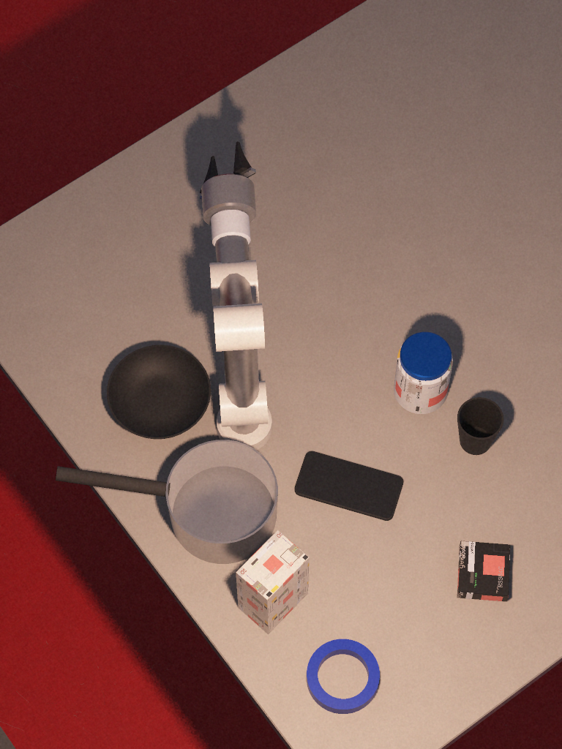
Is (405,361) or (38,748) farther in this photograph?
(38,748)

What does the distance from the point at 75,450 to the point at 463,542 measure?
627 mm

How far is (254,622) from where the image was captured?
2.912 metres

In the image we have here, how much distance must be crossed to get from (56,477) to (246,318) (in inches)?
15.02

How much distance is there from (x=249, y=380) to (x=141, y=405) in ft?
0.827

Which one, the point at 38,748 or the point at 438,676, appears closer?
the point at 438,676

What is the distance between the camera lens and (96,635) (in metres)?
3.688

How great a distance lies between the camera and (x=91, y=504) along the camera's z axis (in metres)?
3.806

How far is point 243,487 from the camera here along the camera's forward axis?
3.004m

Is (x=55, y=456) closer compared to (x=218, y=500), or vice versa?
(x=218, y=500)

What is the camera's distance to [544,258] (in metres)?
3.186

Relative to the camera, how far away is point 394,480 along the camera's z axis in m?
3.004

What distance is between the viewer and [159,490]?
290.4 cm

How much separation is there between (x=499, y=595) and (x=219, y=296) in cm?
62.0

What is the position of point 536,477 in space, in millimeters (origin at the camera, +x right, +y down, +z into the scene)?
(402, 163, 3014)

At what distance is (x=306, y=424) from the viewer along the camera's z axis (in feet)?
10.023

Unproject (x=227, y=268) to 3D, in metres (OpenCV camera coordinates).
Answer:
(-0.083, -0.162, 2.946)
